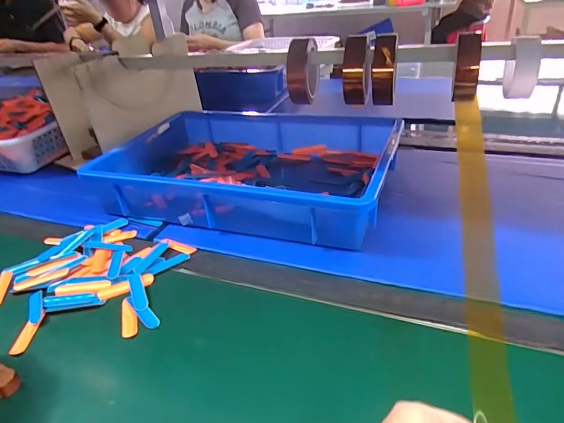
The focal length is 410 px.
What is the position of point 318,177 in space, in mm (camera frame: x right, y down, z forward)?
(61, -57, 682)

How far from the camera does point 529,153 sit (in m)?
0.703

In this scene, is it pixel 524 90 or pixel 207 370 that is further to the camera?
pixel 524 90

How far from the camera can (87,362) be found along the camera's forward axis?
39.2cm

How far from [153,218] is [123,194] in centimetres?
5.5

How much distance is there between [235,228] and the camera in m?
0.573

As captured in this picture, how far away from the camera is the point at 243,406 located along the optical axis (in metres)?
0.343

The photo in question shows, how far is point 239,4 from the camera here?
1.776 meters

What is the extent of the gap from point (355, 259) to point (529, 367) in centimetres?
21.7

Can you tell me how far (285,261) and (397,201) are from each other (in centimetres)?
21.2

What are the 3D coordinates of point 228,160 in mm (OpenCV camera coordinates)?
(-99, -95, 761)

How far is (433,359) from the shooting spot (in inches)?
14.85

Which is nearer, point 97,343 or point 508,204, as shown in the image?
point 97,343

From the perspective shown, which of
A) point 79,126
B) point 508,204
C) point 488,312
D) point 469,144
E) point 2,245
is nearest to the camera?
point 488,312

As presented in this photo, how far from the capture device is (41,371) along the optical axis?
39.4cm

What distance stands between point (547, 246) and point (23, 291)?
0.627 meters

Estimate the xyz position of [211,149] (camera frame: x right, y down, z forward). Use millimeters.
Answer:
(-137, -119, 796)

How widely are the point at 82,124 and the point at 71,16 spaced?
3.804 ft

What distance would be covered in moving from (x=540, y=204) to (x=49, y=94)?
852 mm

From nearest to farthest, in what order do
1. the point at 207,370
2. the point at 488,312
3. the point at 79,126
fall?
the point at 488,312, the point at 207,370, the point at 79,126

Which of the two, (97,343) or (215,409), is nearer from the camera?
(215,409)

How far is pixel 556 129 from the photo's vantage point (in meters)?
0.797

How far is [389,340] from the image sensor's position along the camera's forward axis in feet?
1.290
